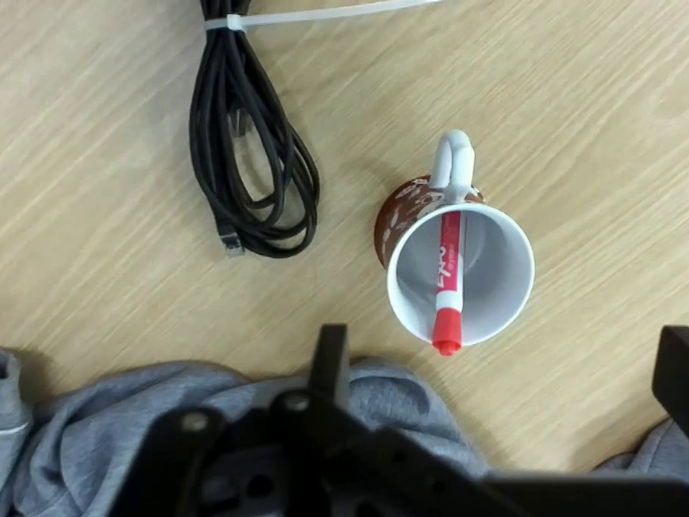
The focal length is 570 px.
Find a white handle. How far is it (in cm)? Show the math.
Pixel: (452, 172)
Opposite edges: (448, 202), (456, 130)
Apparent size = √((456 - 448)² + (202 - 130)²) = 72 px
True size ≈ 4.3 cm
Depth = focal length × true size / apparent size = 570 × 4.3 / 72 = 34.0 cm
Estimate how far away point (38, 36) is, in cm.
34.9
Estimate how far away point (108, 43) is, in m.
0.354
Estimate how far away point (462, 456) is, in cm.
43.4
